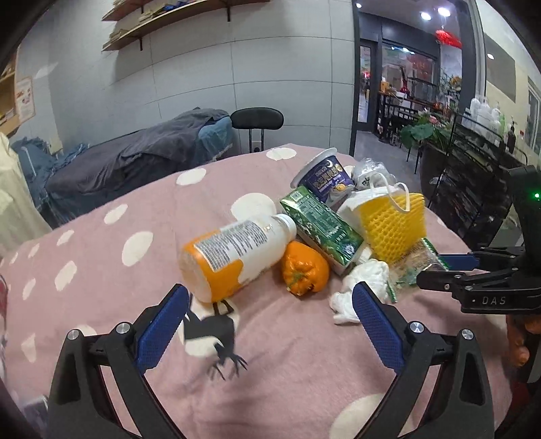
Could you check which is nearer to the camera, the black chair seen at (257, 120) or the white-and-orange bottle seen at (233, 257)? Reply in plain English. Comparing the black chair seen at (257, 120) and the white-and-orange bottle seen at (233, 257), the smaller distance from the camera belongs to the white-and-orange bottle.
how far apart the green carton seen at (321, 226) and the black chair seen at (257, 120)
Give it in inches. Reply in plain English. The Euclidean distance from the green carton seen at (321, 226) to the black chair seen at (257, 120) measures 40.4 in.
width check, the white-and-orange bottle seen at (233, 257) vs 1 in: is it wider yes
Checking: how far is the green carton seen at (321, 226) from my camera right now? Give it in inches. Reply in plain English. The green carton seen at (321, 226) sits 9.6 in from the camera.
